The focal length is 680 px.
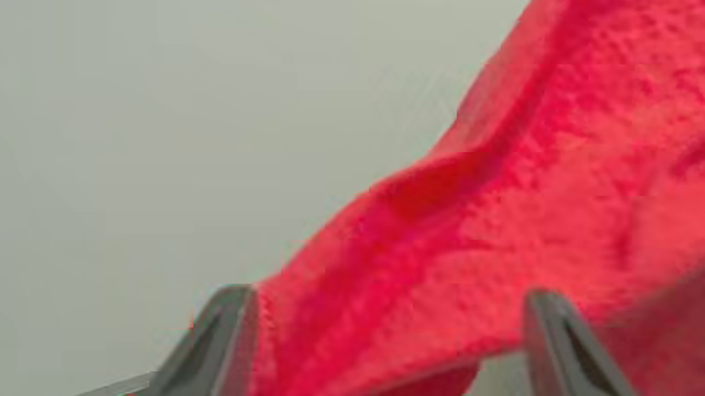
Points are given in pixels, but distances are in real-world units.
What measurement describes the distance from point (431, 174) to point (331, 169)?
1.903ft

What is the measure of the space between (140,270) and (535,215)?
566 millimetres

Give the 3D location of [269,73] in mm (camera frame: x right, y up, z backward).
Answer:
(-75, 116, -638)

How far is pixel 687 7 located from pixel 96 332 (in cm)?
62.3

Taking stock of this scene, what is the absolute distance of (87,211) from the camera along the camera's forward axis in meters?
0.597

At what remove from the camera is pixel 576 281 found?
0.132 metres

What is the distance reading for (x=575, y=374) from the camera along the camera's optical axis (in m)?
0.084

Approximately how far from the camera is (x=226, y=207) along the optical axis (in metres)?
0.674

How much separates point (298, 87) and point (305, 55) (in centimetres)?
3.0

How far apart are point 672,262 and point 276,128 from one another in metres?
0.563

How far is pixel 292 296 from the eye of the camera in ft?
0.456

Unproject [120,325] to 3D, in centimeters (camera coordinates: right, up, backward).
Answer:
(-23.2, -12.8, -66.6)

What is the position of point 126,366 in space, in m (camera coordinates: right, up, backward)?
(-0.235, -0.176, -0.690)

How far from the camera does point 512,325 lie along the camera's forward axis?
0.128m

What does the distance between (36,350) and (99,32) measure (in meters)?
0.305

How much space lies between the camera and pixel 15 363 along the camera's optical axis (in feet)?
2.040

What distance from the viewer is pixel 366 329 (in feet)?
0.457

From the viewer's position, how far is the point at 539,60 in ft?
0.515

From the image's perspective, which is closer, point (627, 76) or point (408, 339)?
point (408, 339)
